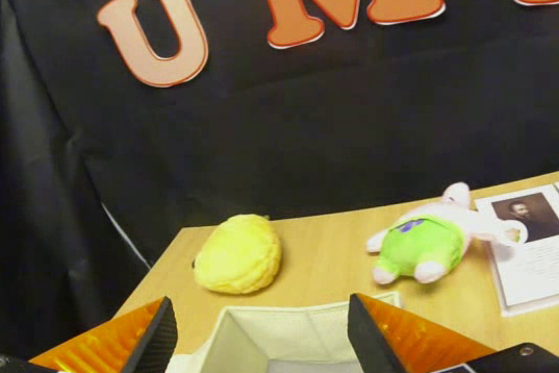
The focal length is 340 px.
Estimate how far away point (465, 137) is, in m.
0.639
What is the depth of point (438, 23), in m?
0.545
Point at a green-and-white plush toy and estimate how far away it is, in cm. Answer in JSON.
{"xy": [433, 241], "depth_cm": 38.9}
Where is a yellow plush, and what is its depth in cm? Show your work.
Position in the image: (237, 252)
Endpoints: (196, 255), (282, 255)
Size in pixels = 282 - 196 = 86 px
Real size: about 15.2 cm
Distance = focal length * real size / size in pixels = 340 * 15.2 / 86 = 60.1 cm
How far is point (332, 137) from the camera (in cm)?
74.1
